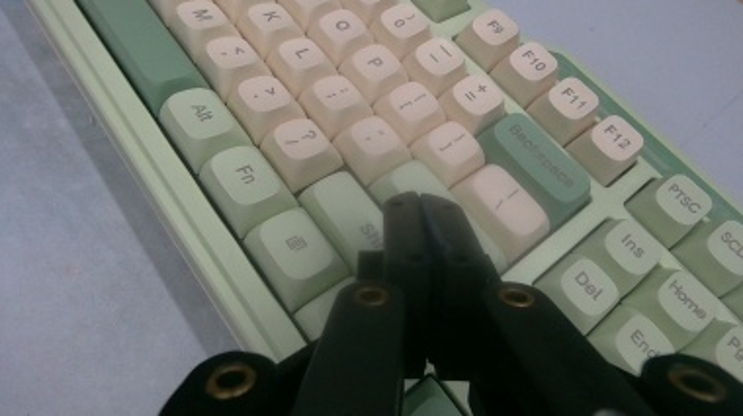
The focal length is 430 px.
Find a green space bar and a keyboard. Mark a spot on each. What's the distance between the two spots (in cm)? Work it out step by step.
Green space bar: pixel (151, 57), depth: about 12.2 cm
Keyboard: pixel (298, 100), depth: about 13.0 cm
Gap in the image plane: about 4.3 cm
Depth gap = 13.0 - 12.2 = 0.8 cm
Straight-line distance = sqrt(gap in the image plane^2 + depth gap^2) = sqrt(4.3^2 + 0.8^2) = 4.4 cm
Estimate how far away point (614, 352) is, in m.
0.108
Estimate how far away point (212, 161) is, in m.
0.109
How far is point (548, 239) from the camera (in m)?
0.124
